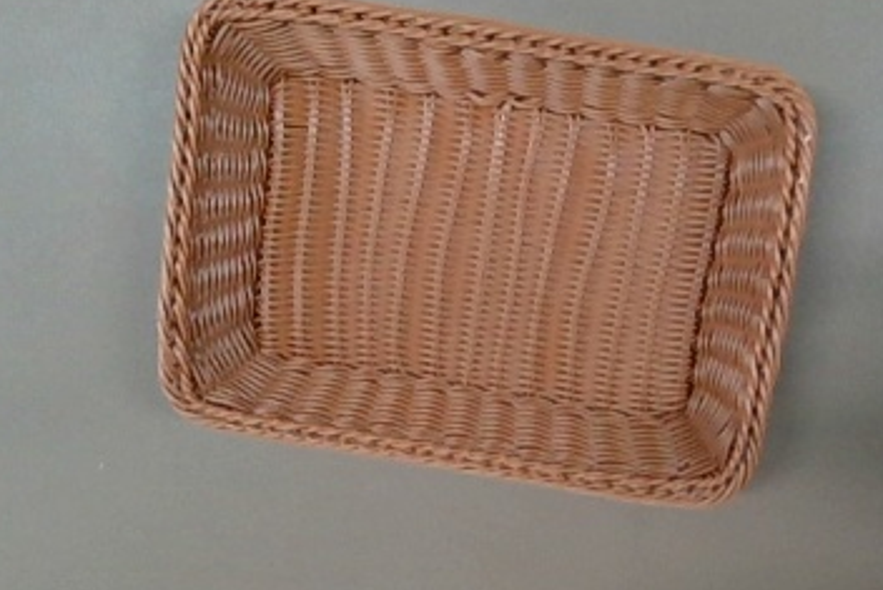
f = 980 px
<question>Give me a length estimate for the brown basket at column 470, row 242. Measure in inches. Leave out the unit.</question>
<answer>13.5</answer>
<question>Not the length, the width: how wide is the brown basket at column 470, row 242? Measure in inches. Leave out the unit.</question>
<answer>9.6</answer>
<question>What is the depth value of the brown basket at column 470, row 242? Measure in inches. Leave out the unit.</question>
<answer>23.2</answer>
